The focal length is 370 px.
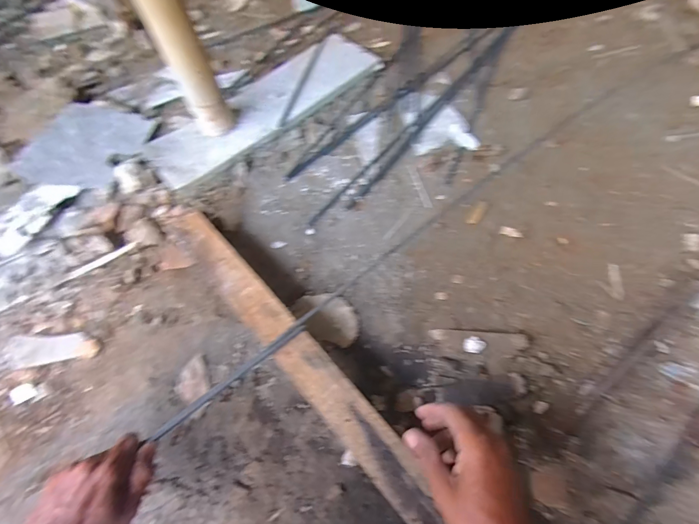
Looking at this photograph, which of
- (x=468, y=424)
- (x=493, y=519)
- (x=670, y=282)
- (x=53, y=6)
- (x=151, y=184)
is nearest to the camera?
(x=493, y=519)

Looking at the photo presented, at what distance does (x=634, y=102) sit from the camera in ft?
2.454

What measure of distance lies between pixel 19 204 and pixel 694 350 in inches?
44.03

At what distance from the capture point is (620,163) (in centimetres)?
70.1

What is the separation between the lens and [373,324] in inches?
22.99

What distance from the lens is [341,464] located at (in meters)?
0.491

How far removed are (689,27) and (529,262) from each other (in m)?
0.744

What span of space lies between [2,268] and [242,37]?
2.316 feet

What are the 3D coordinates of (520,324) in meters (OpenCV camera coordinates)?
(0.272, 0.100, 0.583)

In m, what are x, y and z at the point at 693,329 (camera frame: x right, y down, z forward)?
(0.518, 0.102, 0.553)

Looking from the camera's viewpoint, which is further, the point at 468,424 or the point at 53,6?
the point at 53,6

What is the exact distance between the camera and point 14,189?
2.300ft

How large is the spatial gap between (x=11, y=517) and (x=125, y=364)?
20.2cm

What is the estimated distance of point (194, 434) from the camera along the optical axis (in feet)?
1.640

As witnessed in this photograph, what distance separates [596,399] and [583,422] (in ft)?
0.123

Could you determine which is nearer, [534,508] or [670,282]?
[534,508]

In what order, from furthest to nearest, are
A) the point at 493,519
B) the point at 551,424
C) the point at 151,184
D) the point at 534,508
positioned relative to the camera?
1. the point at 151,184
2. the point at 551,424
3. the point at 534,508
4. the point at 493,519

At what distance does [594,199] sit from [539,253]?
16.7 centimetres

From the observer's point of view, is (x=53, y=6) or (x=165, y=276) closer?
(x=165, y=276)

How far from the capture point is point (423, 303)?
23.61 inches

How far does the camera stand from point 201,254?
1.910ft

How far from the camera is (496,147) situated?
724 millimetres

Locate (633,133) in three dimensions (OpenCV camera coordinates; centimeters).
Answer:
(56.1, -25.4, 72.4)
